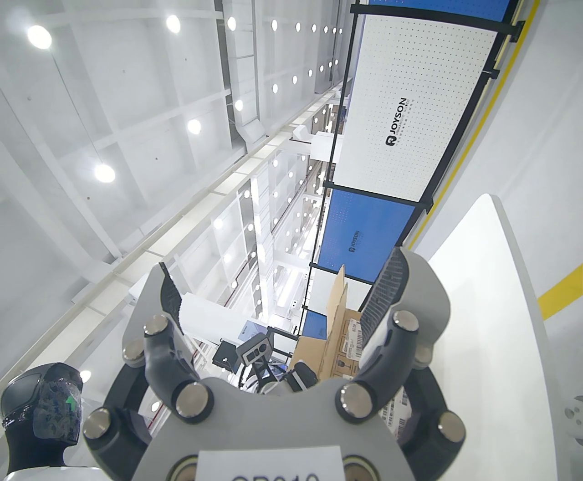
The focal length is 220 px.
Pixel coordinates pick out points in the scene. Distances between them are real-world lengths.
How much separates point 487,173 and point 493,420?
1.785 meters

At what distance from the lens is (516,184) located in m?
1.097

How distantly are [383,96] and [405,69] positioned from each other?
0.253 meters

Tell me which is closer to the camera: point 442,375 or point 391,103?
point 442,375

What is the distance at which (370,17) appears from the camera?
5.062ft

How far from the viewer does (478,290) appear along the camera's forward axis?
307 mm

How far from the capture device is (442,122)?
1.821m

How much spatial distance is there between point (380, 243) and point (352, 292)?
1.083m

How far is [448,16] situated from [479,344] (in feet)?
7.428

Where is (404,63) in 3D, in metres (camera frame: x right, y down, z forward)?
(0.992, -1.425, 1.658)

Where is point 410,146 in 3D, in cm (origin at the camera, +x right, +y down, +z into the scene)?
(122.7, -89.2, 204.5)

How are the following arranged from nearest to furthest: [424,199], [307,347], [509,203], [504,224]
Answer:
[504,224] → [307,347] → [509,203] → [424,199]

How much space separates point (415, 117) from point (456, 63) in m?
0.470

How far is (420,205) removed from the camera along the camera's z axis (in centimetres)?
236.2

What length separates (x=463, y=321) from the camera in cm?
32.0

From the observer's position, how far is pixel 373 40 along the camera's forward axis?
163.2 cm

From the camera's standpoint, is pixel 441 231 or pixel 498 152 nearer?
pixel 498 152

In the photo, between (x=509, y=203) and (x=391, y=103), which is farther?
(x=391, y=103)

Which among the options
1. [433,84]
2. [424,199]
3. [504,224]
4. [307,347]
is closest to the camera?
[504,224]

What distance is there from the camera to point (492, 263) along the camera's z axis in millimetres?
291

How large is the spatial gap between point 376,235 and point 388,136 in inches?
47.96

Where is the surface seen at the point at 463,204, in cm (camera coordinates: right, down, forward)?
(140.4, -27.6, 162.7)

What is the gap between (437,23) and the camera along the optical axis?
1.414 metres
